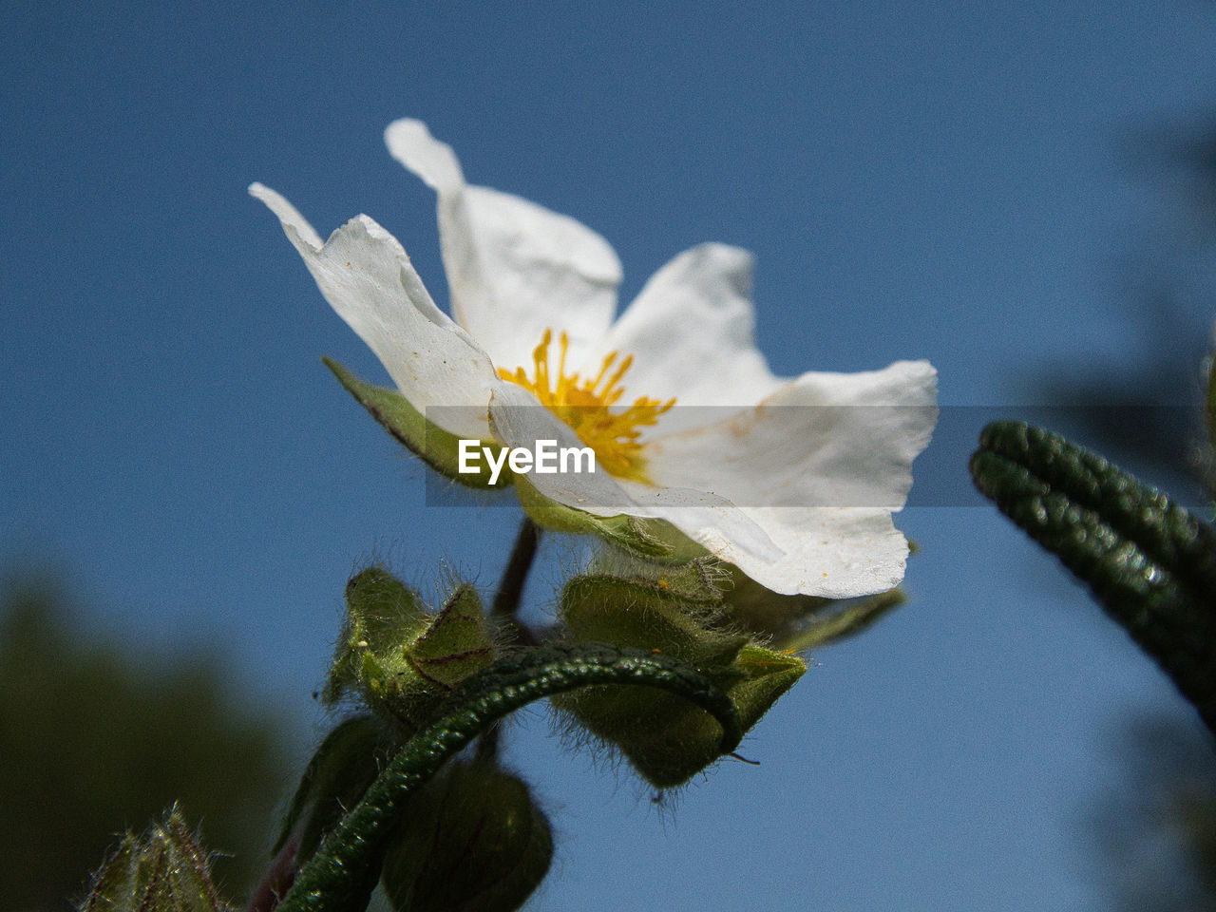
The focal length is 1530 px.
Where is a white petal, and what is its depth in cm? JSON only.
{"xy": [813, 476], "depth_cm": 5.7}
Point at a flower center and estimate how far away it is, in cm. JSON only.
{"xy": [594, 407], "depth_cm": 6.5}
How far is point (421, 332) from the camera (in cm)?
5.0
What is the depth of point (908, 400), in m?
0.057
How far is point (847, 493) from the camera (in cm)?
5.6
